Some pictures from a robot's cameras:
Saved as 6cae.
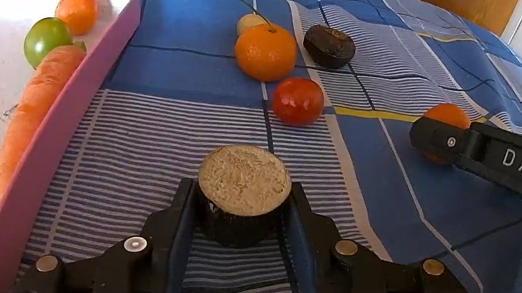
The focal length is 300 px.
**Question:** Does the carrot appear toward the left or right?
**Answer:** Left

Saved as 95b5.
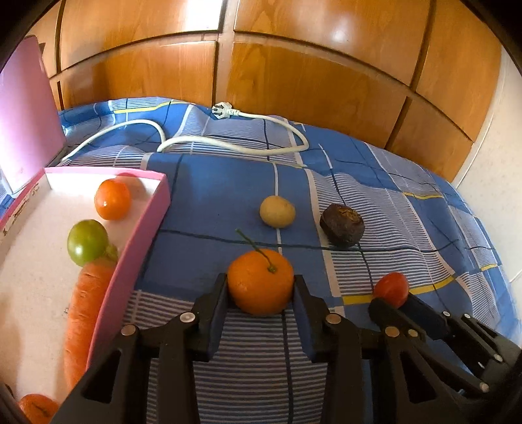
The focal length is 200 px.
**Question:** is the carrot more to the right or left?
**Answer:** Left

